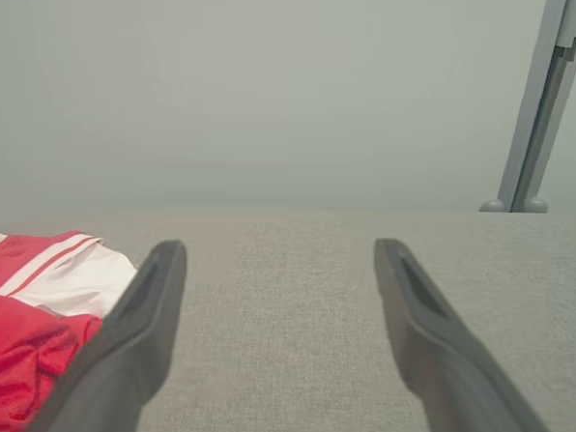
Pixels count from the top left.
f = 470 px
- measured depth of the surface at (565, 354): 30 centimeters
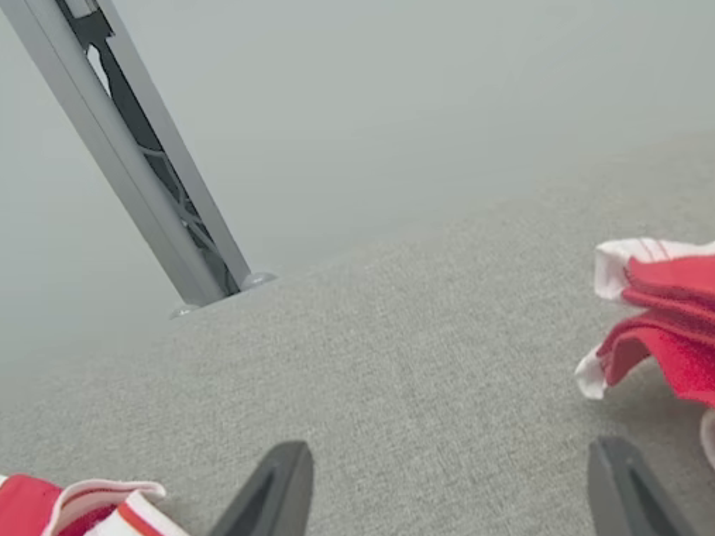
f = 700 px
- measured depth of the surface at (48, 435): 32 centimeters
